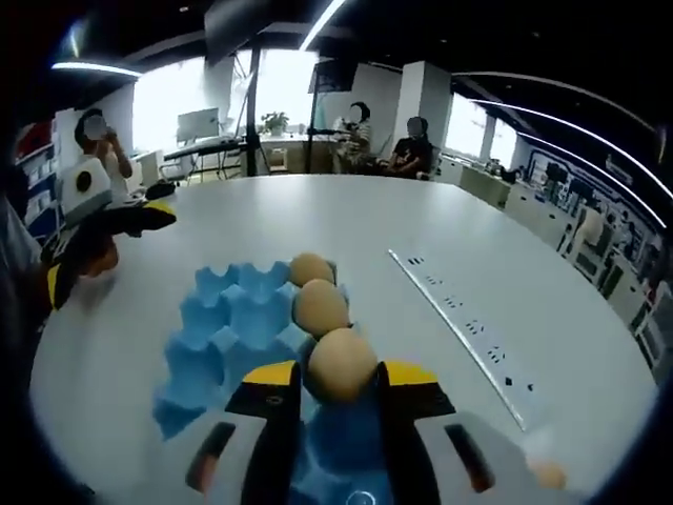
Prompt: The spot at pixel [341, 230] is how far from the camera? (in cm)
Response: 35.0cm

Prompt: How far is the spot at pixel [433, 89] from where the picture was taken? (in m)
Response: 2.883m

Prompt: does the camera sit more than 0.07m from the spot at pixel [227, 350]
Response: yes

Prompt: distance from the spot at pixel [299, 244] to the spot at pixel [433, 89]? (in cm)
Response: 442.2cm

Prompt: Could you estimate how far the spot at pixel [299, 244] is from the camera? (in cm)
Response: 30.2cm

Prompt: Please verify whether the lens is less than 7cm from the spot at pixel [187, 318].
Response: no

